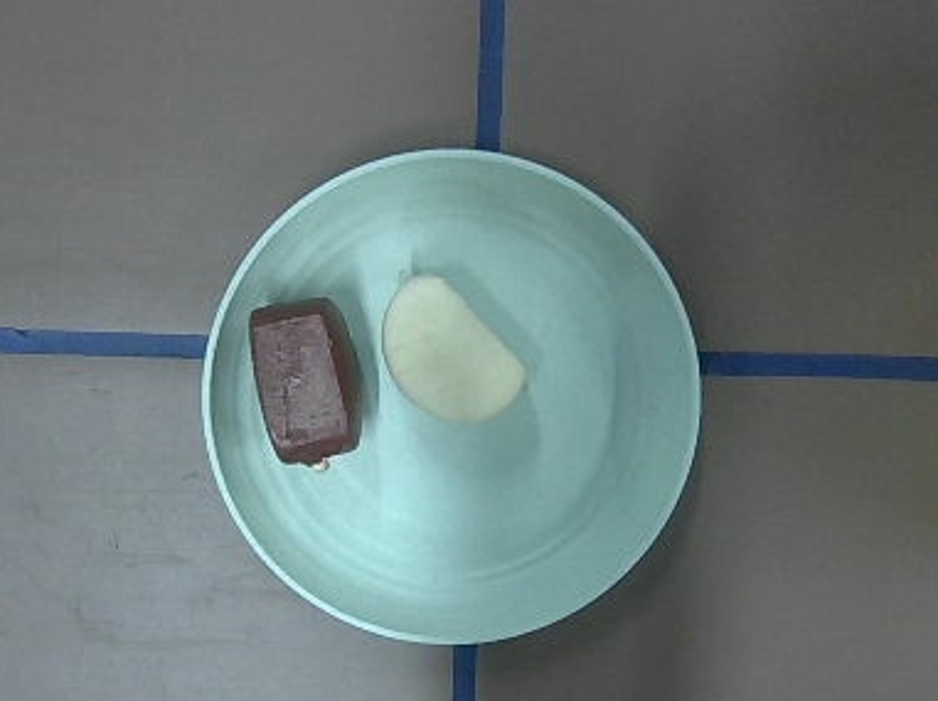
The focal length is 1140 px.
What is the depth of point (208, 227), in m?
0.47
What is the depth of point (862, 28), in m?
0.46
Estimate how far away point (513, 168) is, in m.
0.44
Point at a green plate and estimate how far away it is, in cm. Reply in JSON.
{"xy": [444, 532], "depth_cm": 48.7}
